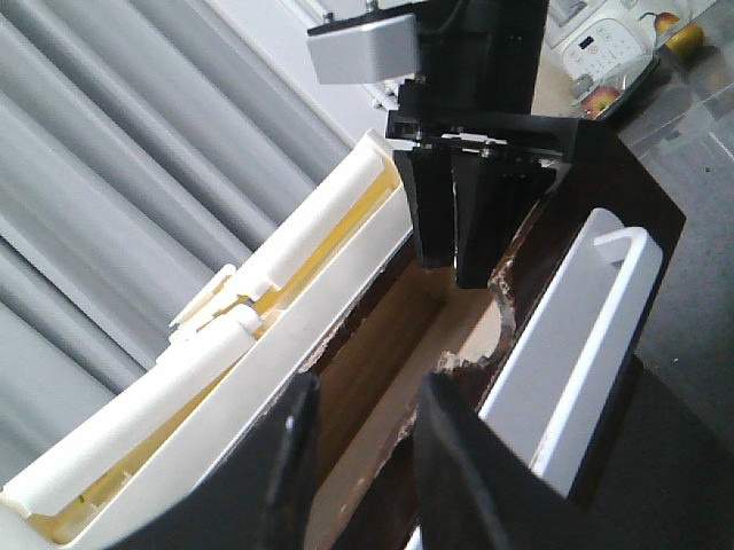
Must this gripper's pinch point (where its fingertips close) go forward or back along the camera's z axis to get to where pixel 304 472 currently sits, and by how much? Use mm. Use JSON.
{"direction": "back", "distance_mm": 23}

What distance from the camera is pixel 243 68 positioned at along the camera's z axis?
1.064 m

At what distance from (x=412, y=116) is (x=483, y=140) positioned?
4.5cm

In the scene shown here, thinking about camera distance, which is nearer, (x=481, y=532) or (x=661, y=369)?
(x=481, y=532)

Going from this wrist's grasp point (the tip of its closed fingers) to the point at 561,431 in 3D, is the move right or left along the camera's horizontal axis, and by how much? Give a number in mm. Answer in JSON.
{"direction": "right", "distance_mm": 64}

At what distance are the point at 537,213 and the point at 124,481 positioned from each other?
23.8cm

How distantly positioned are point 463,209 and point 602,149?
0.088 m

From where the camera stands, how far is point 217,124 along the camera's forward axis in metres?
1.002

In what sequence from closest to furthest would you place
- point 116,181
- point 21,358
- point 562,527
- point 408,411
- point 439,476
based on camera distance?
point 562,527, point 439,476, point 408,411, point 21,358, point 116,181

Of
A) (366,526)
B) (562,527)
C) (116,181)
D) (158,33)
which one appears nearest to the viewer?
(562,527)

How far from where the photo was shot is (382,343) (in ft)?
1.524

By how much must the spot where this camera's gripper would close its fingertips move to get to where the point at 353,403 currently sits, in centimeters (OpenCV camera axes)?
(-1.0, 8.4, 32.1)

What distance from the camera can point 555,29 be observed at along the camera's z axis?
125.5cm

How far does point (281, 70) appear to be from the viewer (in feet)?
3.550

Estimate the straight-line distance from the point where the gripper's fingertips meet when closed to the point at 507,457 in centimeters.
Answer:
4.1

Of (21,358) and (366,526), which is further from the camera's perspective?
(21,358)

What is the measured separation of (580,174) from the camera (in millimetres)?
286

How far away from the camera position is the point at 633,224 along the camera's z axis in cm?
29.5

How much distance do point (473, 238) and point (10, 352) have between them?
0.692 metres

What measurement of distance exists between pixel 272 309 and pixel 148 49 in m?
0.813

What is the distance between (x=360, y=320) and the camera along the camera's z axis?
13.61 inches

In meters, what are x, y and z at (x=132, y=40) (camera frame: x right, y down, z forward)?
(-0.402, -0.362, 0.976)

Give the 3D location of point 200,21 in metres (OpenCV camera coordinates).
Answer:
(-0.308, -0.425, 1.049)

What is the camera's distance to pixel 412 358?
0.465m

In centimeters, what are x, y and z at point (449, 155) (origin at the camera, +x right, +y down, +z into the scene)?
(4.5, -5.4, 31.5)

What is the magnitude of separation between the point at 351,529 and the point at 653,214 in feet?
0.756

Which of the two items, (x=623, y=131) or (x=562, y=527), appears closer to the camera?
(x=562, y=527)
